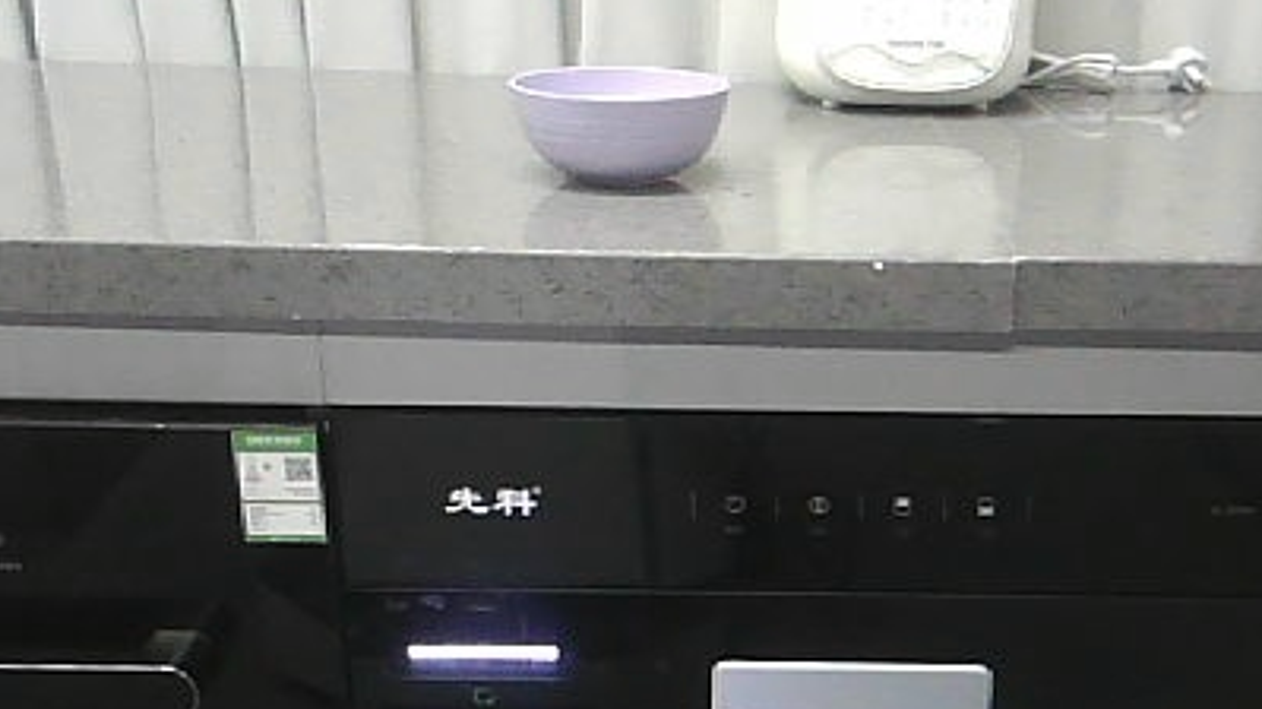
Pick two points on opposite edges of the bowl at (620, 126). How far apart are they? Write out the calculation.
Physical size ≈ 11.5 cm
Edges: (523, 126), (716, 126)
Size in the image = 716 - 523 = 193 px
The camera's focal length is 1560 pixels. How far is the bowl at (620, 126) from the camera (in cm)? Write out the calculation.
Depth = focal length * physical size / size in the image = 1560 * 11.5 / 193 = 93.0 cm
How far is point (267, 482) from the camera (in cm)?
86.1
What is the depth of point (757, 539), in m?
0.89
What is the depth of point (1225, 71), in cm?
140.3
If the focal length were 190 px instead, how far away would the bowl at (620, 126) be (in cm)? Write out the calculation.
Depth = focal length * physical size / size in the image = 190 * 11.5 / 193 = 11.3 cm
